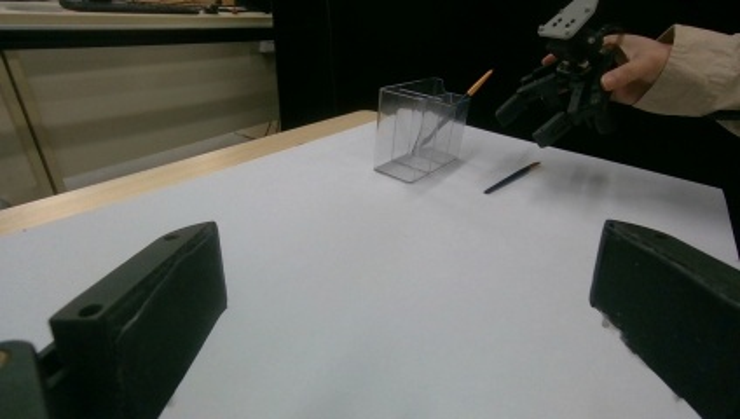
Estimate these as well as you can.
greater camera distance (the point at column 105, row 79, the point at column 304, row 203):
point at column 105, row 79
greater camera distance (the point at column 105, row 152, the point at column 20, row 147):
point at column 105, row 152
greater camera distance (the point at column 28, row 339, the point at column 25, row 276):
point at column 25, row 276
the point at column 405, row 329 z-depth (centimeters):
25.2
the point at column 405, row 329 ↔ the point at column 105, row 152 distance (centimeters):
151.5
